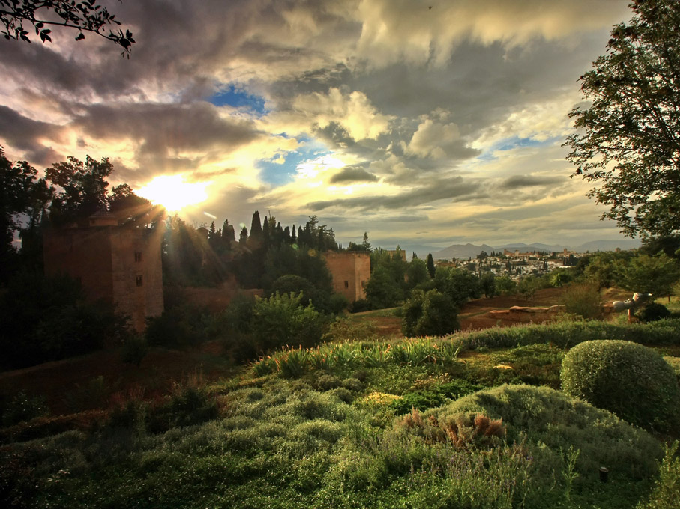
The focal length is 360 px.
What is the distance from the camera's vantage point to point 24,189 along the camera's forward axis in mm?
10834

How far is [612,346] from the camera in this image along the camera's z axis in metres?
4.86

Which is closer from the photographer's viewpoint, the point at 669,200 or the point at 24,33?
the point at 24,33

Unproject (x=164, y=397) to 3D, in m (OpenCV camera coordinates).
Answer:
(-2.56, 2.08, 5.18)

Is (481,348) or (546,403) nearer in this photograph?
(546,403)

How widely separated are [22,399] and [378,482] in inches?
281

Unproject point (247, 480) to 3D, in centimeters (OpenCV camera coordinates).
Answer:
(-80, 195, 308)

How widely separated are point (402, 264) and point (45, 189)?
28920mm

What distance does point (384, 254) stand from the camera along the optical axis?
38.6 metres

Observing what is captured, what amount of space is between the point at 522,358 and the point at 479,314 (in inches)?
458

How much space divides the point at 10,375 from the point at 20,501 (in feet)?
30.6

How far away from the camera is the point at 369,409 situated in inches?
187

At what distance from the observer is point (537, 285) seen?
84.0 feet

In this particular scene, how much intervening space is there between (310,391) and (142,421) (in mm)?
2311

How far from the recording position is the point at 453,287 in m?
22.1

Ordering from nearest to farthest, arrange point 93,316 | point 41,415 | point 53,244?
point 41,415
point 93,316
point 53,244

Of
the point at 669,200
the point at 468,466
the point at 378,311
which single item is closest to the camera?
the point at 468,466

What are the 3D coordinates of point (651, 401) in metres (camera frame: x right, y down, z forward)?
(3.80, 1.80, 4.51)

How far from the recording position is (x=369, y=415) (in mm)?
4398

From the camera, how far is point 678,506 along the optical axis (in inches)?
85.5

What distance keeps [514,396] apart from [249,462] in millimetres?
3295

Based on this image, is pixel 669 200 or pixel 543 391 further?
pixel 669 200

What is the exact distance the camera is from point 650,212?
28.0 feet
